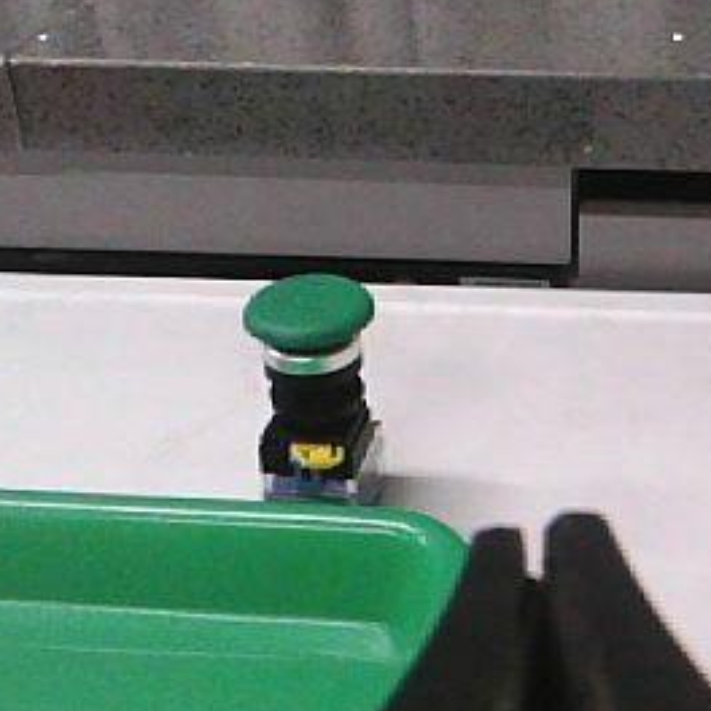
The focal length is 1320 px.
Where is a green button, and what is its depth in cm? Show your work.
Location: (316, 311)
Opposite edges: (243, 313), (373, 313)
Apparent size = 373 - 243 = 130 px
Actual size: about 3.7 cm
Depth = focal length * actual size / apparent size = 1320 * 3.7 / 130 = 37.6 cm
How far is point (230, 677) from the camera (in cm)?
35.9
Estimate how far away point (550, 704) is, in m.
0.087
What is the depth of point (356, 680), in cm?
35.8
